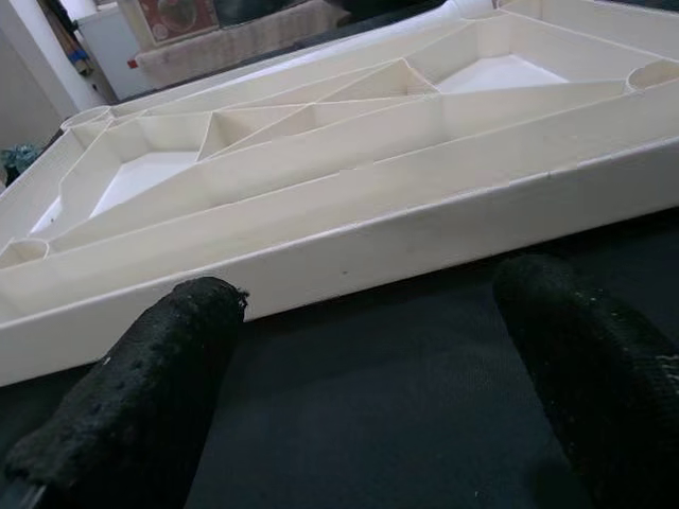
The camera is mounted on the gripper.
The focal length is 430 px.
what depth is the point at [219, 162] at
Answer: 23.9 cm
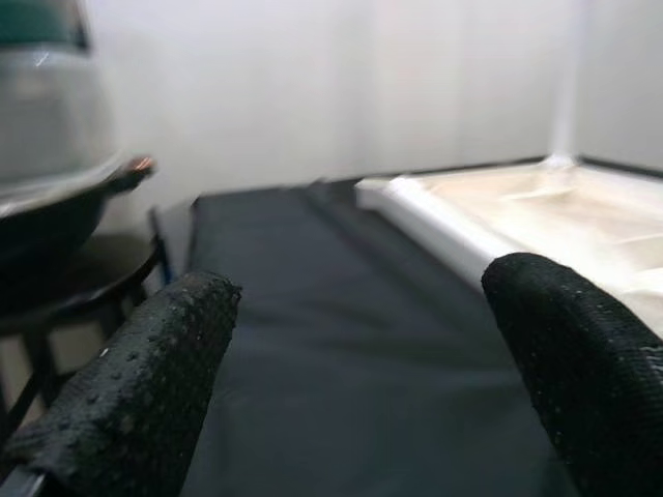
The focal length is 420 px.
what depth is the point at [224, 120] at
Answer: 73.1 cm
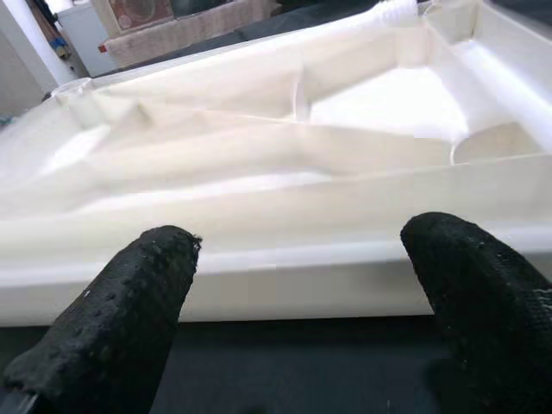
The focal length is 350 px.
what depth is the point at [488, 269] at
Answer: 6.9 cm
